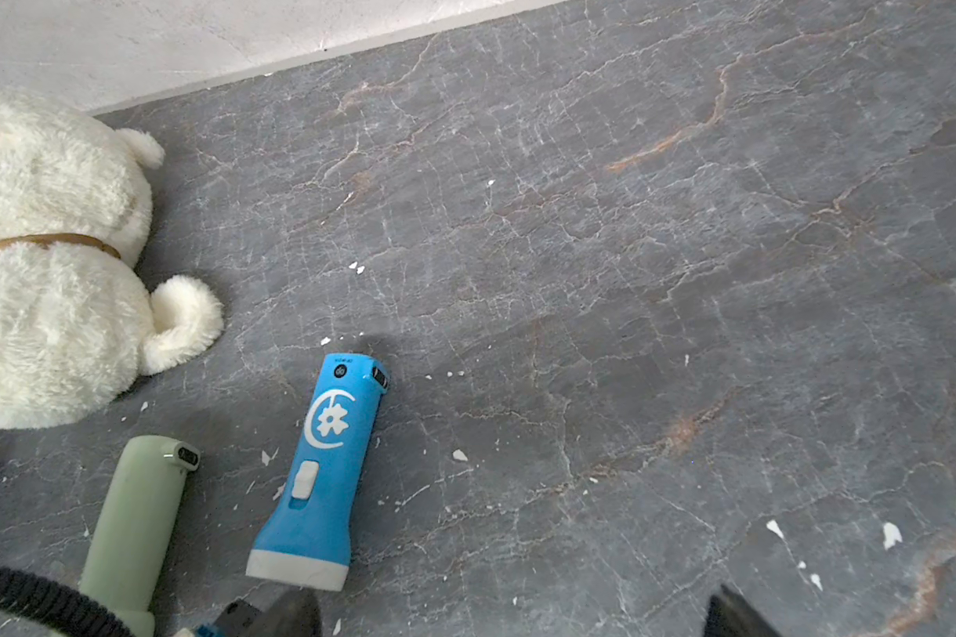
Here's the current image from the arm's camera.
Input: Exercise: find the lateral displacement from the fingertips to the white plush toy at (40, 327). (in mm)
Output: left: 276
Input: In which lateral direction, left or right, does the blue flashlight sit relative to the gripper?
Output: left
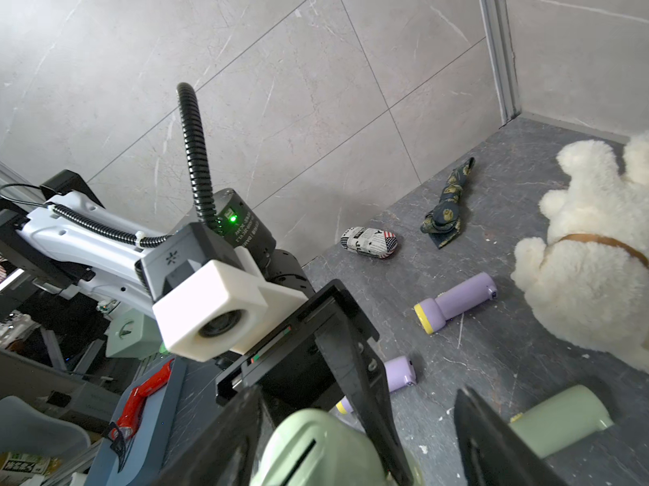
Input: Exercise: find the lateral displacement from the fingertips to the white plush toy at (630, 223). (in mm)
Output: right: 283
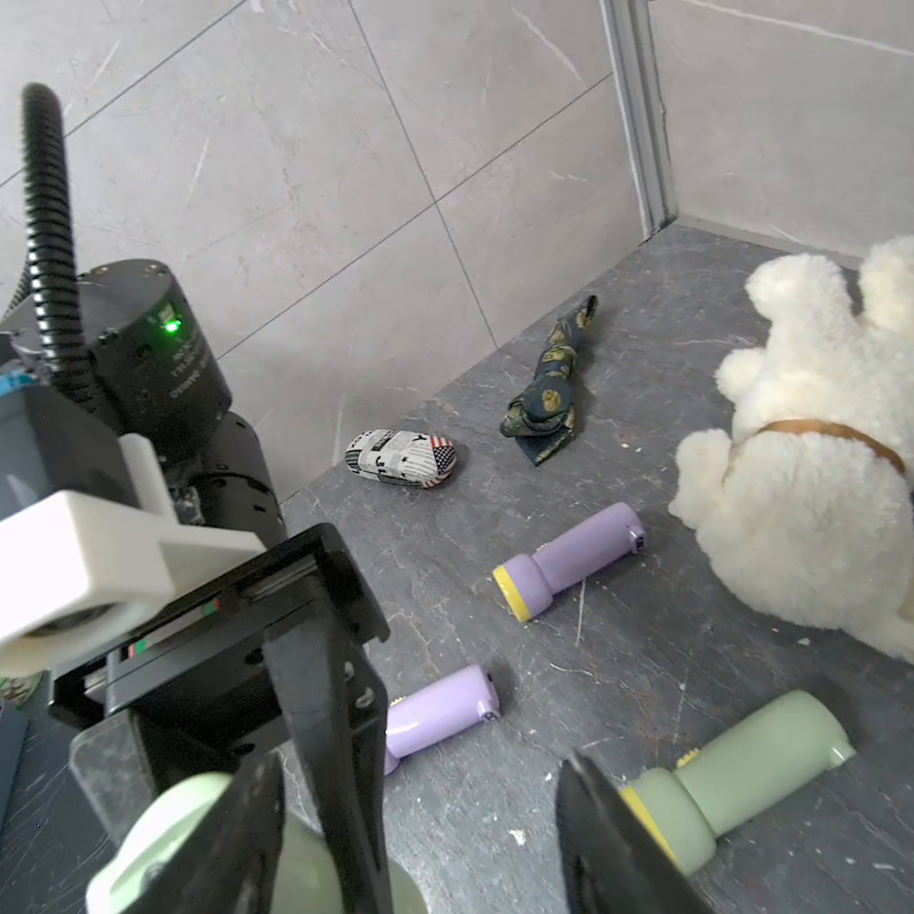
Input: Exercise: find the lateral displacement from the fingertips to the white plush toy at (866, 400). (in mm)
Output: right: 261
